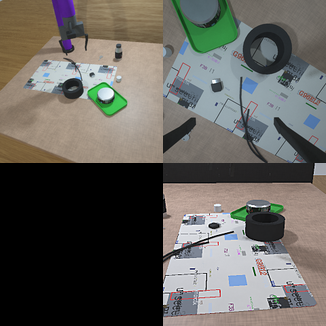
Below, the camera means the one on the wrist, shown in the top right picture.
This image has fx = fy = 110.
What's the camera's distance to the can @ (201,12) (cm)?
23.9 cm

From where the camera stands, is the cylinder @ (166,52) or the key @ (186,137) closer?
the cylinder

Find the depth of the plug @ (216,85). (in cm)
29.2 cm

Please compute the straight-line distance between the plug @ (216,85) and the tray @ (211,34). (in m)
0.134 m

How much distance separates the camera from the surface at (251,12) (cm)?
27.5 cm

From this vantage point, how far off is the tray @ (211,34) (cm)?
27.9 cm

